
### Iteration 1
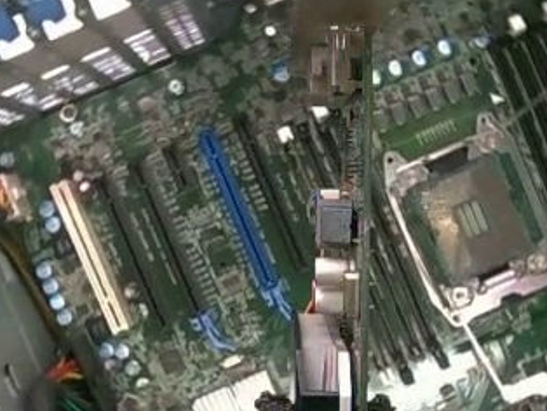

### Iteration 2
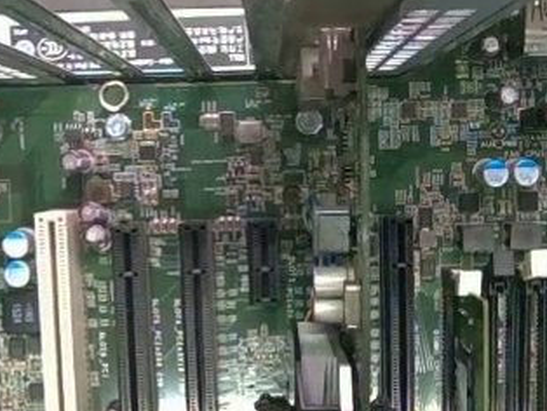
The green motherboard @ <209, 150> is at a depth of 212 mm.
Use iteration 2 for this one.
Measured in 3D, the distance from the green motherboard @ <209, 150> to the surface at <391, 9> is 102 mm.
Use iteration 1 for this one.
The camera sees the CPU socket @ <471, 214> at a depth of 372 mm.
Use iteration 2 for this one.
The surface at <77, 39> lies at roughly 146 mm from the camera.
